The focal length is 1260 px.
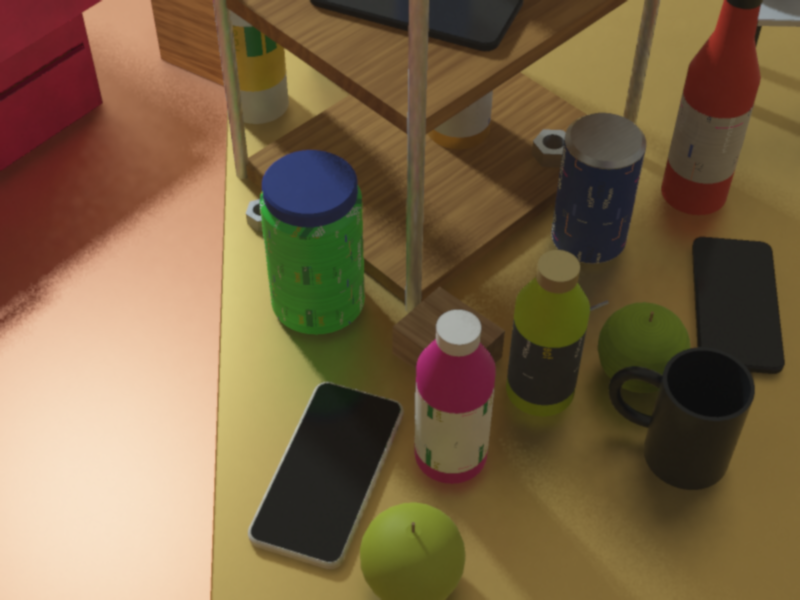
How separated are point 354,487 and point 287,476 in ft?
0.17

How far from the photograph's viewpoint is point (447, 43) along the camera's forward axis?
962 millimetres

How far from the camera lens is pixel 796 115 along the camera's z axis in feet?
4.00

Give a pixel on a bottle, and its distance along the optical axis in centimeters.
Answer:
(548,337), 91.4 centimeters

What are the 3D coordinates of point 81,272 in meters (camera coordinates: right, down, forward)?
(-0.483, -0.042, 1.910)

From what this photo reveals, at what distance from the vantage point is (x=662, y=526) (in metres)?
0.93

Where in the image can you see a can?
(597, 186)

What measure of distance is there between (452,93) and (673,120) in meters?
0.37

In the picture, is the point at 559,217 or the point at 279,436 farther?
the point at 559,217

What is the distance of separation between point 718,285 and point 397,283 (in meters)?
0.27

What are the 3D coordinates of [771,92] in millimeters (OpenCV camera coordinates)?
(366, -204, 1241)

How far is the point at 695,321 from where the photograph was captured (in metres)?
1.05

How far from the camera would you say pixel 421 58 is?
2.786 ft

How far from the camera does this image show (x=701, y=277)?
1.07 m

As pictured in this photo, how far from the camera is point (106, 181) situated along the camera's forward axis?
6.681ft

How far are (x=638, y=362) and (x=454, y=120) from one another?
0.30 meters

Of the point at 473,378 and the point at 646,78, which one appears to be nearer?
the point at 473,378

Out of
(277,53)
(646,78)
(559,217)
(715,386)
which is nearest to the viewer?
(715,386)

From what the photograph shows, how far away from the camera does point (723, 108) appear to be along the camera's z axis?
103.6 centimetres
